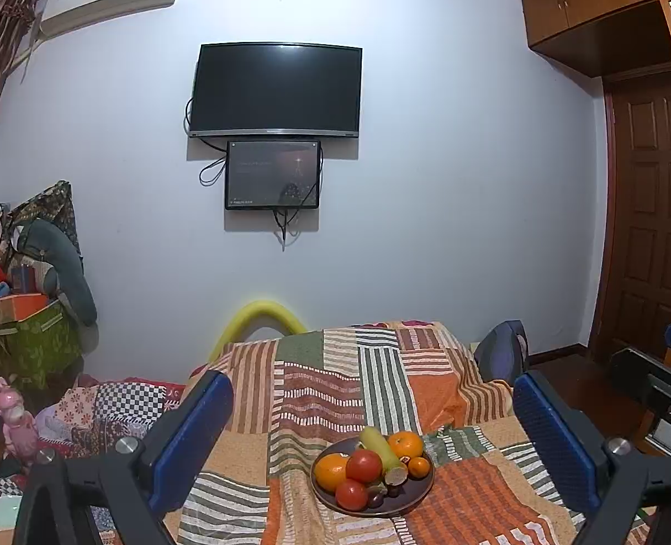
need distance the point at column 416, row 243 to the smaller dark screen at pixel column 271, row 174
a) 0.75 m
b) 0.24 m
c) 0.14 m
d) 0.43 m
a) 0.75 m
Distance, the black wall-mounted television at pixel column 274, row 89 to the patchwork-quilted bed at pixel column 317, row 394?
a) 0.64 m
b) 1.21 m
b) 1.21 m
What's the depth of the smaller dark screen at pixel column 271, row 174 in this frame?
a) 0.64 m
b) 0.30 m
c) 1.33 m
c) 1.33 m
Nearer to camera: the point at column 362, row 247, or the black wall-mounted television at pixel column 274, row 89?
a) the point at column 362, row 247
b) the black wall-mounted television at pixel column 274, row 89
b) the black wall-mounted television at pixel column 274, row 89
How far away from the viewer does the patchwork-quilted bed at pixel column 317, row 394 sit?
a) 1.39 m
b) 0.65 m
b) 0.65 m
How far from the camera would you say the point at column 389, row 84 is?
a) 0.74 m
b) 1.42 m
c) 0.39 m
b) 1.42 m
Camera-to-point at column 102, row 156 range?
a) 1.90 m
b) 1.23 m
c) 0.80 m
b) 1.23 m
